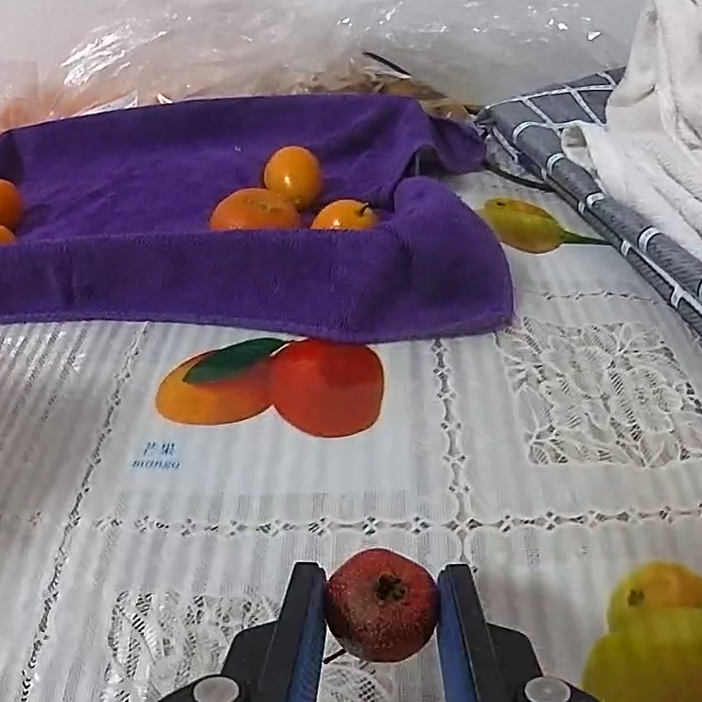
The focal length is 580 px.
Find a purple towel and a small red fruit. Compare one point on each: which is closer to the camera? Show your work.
Purple towel: at (124, 189), depth ~ 32.1 cm
Small red fruit: at (381, 599), depth ~ 11.0 cm
Compare the depths: 11.0 < 32.1
Answer: small red fruit
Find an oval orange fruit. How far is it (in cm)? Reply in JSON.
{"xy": [292, 171], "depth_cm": 27.7}
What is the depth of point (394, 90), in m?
0.377
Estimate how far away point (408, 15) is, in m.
0.319
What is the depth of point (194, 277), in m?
0.221
